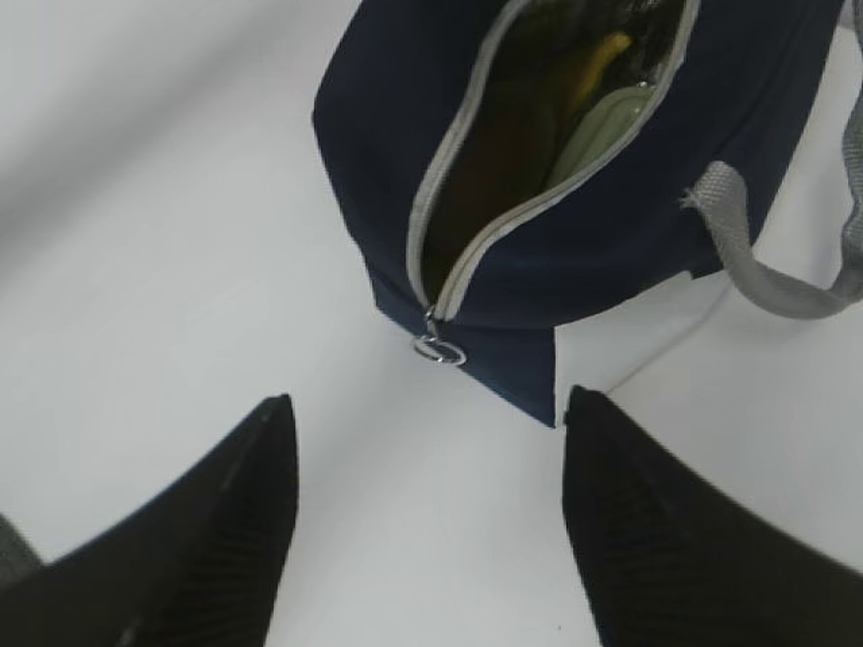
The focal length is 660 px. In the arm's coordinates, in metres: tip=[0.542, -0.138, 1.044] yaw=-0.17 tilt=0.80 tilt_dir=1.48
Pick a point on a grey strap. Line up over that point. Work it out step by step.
Grey strap: pixel (718, 196)
Going straight down, the gripper lands at: (458, 519)
Error right in the picture ≈ 0.090 m
Error up in the picture ≈ 0.087 m
Picture right, in the arm's axes = (cos(yaw), sin(yaw)) = (cos(-0.17), sin(-0.17)) = (0.986, -0.169)
Picture up, in the arm's axes = (-sin(yaw), cos(yaw)) = (0.169, 0.986)
Move = error right · picture right + error up · picture up = 0.090 · (0.986, -0.169) + 0.087 · (0.169, 0.986) = (0.103, 0.071) m
New position = tip + move = (0.542, -0.138) + (0.103, 0.071) = (0.645, -0.067) m
Length of the move = √(0.103² + 0.071²) = 0.125 m
Lined up before the move (within 0.02 m)? 0.125 ≥ 0.02, so no
